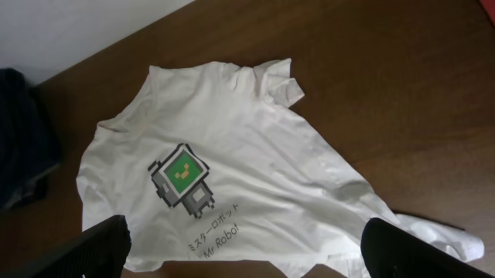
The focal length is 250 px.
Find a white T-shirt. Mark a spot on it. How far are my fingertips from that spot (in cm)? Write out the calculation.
Where the fingertips would meet: at (244, 230), depth: about 9.5 cm
White T-shirt: at (230, 186), depth: about 44.5 cm
Forward = object depth - fingertip depth = 44.5 - 9.5 = 35.0 cm
Right of the fingertips: about -2.5 cm
Down from the fingertips: about 5.1 cm
Straight-line distance = sqrt(forward^2 + right^2 + down^2) = sqrt(35.0^2 + (-2.5)^2 + 5.1^2) = 35.5 cm
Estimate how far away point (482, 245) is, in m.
0.328
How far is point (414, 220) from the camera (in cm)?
35.5
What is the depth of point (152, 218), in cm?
48.0
